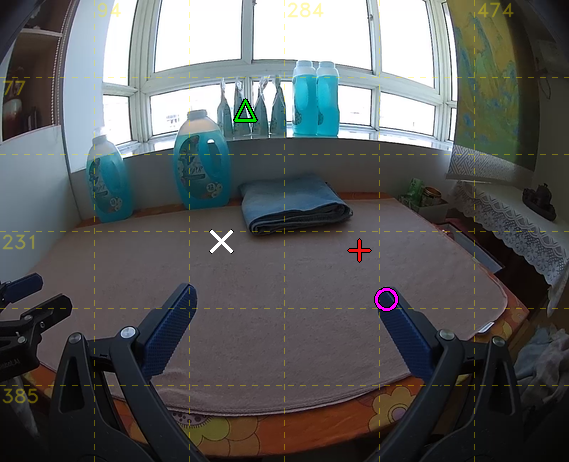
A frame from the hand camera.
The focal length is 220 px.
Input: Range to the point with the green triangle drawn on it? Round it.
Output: 70 cm
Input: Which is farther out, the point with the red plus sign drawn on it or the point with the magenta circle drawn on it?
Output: the point with the red plus sign drawn on it
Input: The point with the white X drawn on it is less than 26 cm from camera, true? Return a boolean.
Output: false
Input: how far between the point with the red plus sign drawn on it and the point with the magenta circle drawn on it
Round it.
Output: 35 cm
